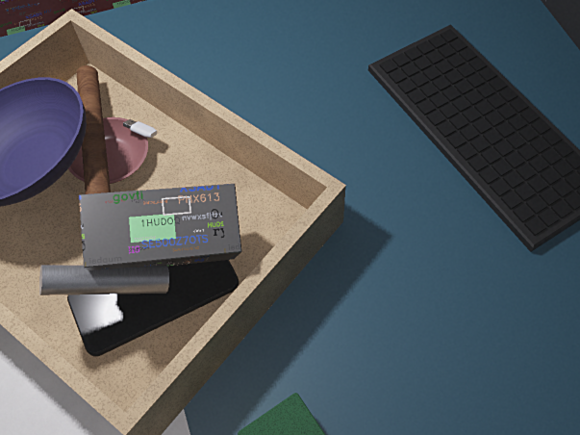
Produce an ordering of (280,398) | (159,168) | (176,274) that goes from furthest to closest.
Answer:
(159,168), (176,274), (280,398)

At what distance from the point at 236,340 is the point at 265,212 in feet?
0.494

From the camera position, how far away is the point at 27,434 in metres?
0.622

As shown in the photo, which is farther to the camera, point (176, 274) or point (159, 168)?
point (159, 168)

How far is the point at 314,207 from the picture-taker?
64.1cm

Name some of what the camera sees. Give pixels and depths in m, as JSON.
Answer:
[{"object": "bowl", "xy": [13, 143], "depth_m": 0.731}, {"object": "plug", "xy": [140, 128], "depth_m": 0.743}, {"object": "keyboard", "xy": [493, 136], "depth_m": 0.746}, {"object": "box", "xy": [160, 227], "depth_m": 0.582}]

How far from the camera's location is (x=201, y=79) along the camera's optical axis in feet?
2.702

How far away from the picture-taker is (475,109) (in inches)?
30.28

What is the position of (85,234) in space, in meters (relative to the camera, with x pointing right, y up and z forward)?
(-0.173, -0.014, 0.570)

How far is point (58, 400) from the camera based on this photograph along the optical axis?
0.635 meters

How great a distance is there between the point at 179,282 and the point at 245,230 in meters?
0.090

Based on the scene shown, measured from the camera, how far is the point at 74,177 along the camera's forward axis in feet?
2.475

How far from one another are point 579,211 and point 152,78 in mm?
490

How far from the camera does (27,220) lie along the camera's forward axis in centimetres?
72.9

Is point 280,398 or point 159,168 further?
point 159,168

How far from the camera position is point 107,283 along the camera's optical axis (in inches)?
23.79

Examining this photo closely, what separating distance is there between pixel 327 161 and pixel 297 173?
0.304 feet

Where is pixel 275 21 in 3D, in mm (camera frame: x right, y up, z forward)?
(-19, 259, 868)
